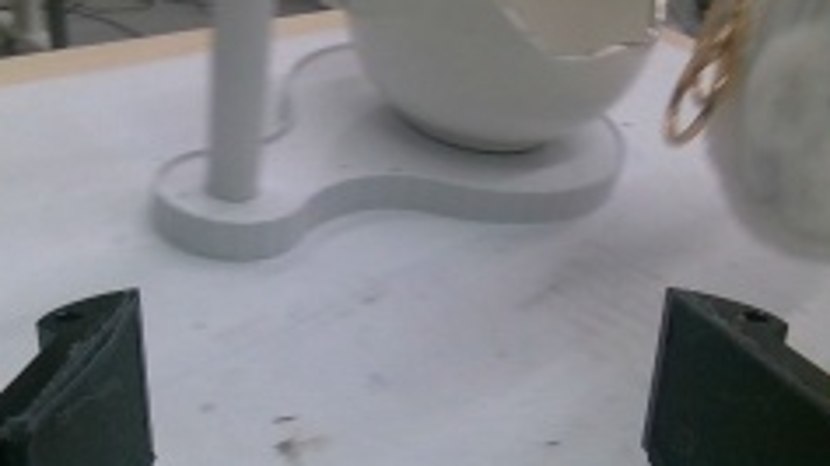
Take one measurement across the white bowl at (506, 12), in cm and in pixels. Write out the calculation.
Actual size ≈ 12.9 cm
Edge pixels: (351, 31), (653, 31)
Apparent size = 653 - 351 = 302 px
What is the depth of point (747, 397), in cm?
8.7
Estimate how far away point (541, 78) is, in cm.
29.2
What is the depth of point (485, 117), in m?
0.31
